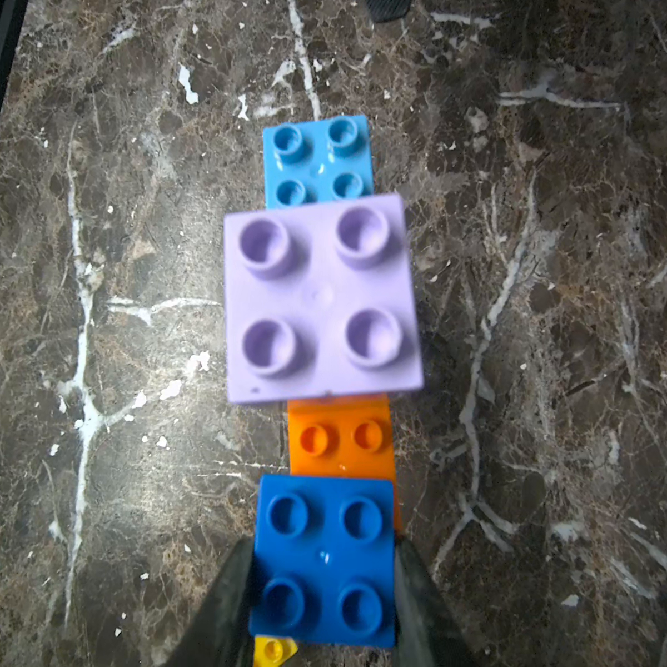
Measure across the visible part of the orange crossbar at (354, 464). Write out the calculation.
Physical size ≈ 2.8 cm
Edges: (291, 469), (394, 461)
Size in pixels = √((394 − 291)² + (469 − 461)²) = 103 px
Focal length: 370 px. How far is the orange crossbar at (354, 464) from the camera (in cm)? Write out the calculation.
Distance from the camera = focal length × physical size / size in pixels = 370 × 2.8 / 103 = 10.1 cm
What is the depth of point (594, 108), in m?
0.23
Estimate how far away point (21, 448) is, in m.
0.23
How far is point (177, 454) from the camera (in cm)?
21.6
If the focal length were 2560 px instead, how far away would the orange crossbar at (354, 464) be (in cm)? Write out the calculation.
Distance from the camera = focal length × physical size / size in pixels = 2560 × 2.8 / 103 = 69.6 cm
